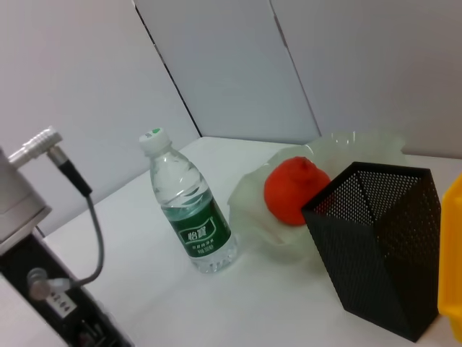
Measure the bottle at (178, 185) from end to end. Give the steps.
Real size ≈ 17.8 cm
Edge pixels: (150, 131), (222, 268)
Apparent size = √((222 − 150)² + (268 − 131)²) = 155 px
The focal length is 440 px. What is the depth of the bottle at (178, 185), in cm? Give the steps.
Distance from the camera = focal length × real size ÷ apparent size = 440 × 17.8 ÷ 155 = 50.5 cm
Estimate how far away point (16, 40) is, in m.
0.818
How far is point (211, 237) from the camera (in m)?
0.498
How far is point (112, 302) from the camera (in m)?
0.559
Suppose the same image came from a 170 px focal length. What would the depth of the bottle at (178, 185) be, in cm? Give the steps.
Distance from the camera = focal length × real size ÷ apparent size = 170 × 17.8 ÷ 155 = 19.5 cm
